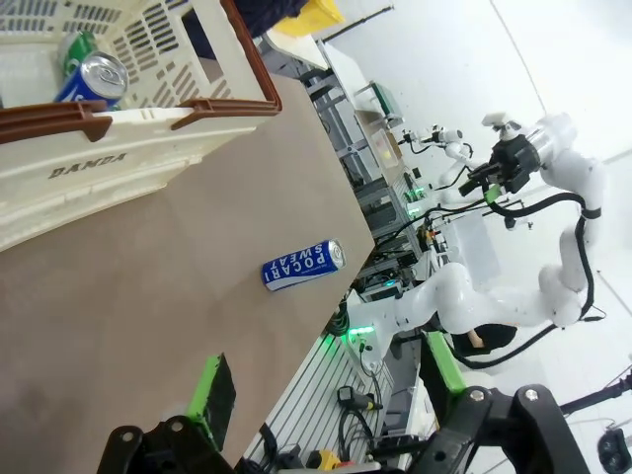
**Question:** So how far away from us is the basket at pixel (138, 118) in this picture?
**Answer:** About 18.4 cm

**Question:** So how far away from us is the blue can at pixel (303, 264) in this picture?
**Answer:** About 55.3 cm

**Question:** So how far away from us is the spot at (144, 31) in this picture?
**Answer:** About 36.2 cm

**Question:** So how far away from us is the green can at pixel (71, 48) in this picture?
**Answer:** About 30.6 cm

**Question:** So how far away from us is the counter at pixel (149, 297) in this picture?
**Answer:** About 40.8 cm

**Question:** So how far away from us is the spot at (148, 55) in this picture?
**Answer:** About 37.3 cm

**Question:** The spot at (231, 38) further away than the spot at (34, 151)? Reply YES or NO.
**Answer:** YES

